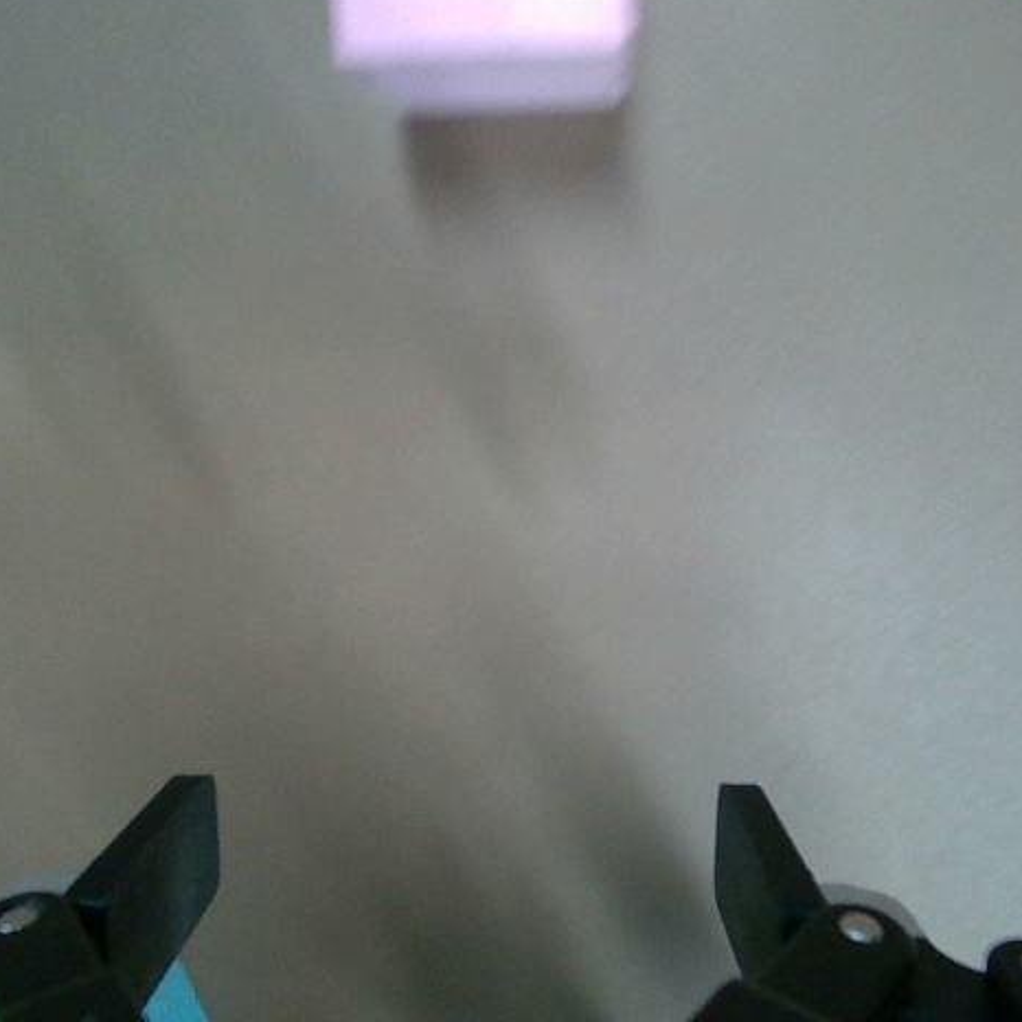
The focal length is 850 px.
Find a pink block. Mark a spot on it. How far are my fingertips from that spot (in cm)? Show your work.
Where the fingertips would meet: at (469, 826), depth ≈ 16.4 cm
Pink block: at (450, 40), depth ≈ 17.6 cm
Forward = object depth − fingertip depth = 17.6 − 16.4 = 1.2 cm
Right of the fingertips ≈ -0.5 cm
Down from the fingertips ≈ -15.9 cm
Total distance = √(forward² + right² + down²) = √(1.2² + (-0.5)² + (-15.9)²) = 16.0 cm
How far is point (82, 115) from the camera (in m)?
0.242
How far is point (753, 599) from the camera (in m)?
0.263
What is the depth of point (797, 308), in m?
0.241
